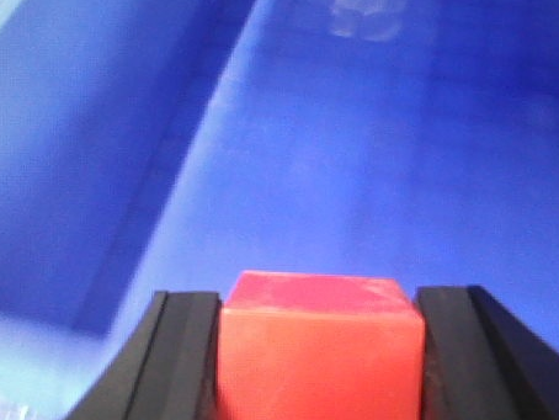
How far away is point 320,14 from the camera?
49.2 cm

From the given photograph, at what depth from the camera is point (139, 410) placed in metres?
0.084

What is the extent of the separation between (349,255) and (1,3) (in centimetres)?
23.3

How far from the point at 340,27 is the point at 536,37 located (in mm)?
154

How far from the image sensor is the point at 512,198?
0.392 meters

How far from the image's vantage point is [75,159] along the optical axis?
0.343m

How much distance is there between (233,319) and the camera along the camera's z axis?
9.9 centimetres

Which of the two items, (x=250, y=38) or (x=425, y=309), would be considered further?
(x=250, y=38)

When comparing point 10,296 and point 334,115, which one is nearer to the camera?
point 10,296

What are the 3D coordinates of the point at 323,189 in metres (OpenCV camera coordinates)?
(0.030, -0.014, 0.408)

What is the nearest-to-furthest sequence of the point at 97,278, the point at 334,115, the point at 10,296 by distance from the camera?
1. the point at 10,296
2. the point at 97,278
3. the point at 334,115

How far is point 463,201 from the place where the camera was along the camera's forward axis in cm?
39.4

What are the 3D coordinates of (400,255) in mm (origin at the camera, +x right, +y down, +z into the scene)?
(76, 28, 379)

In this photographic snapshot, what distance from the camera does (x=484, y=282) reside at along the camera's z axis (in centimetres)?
36.6

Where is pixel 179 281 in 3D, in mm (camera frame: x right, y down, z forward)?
(-61, 44, 384)

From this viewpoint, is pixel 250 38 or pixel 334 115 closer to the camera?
pixel 334 115

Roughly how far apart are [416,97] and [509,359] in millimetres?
376

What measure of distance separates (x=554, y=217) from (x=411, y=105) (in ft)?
0.413

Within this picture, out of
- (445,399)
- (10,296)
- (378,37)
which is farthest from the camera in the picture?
(378,37)

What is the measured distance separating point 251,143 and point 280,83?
59 millimetres

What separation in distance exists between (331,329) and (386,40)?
1.355 feet

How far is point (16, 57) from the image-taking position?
281mm

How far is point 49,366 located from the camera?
0.660 feet
